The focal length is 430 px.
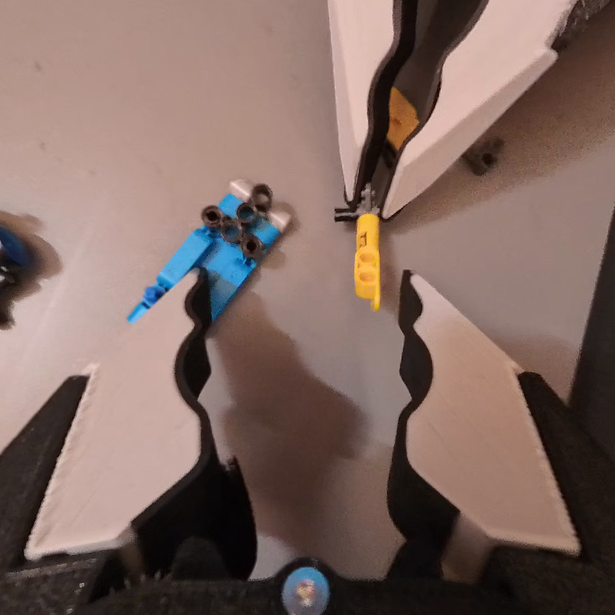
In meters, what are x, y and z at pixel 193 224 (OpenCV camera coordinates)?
(-0.041, -0.030, 0.157)

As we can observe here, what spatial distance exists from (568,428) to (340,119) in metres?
0.109

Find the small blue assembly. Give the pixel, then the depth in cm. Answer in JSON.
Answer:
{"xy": [231, 250], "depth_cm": 15.5}

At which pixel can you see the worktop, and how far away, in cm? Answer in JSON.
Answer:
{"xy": [159, 50], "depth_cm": 16.1}

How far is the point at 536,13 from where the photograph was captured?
0.102m

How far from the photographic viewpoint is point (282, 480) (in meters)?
0.154

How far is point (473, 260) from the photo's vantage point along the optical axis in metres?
0.169

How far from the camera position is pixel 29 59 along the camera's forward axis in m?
0.155

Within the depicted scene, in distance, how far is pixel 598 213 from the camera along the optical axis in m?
0.177

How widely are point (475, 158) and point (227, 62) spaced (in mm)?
101

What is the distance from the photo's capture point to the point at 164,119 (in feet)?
0.522

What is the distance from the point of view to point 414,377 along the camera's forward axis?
0.350ft

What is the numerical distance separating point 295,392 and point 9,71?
15.1 centimetres

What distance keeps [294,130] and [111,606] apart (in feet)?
0.507

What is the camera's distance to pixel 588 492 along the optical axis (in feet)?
0.219

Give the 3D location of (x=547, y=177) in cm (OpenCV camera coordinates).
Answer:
(9.8, -5.3, 17.6)
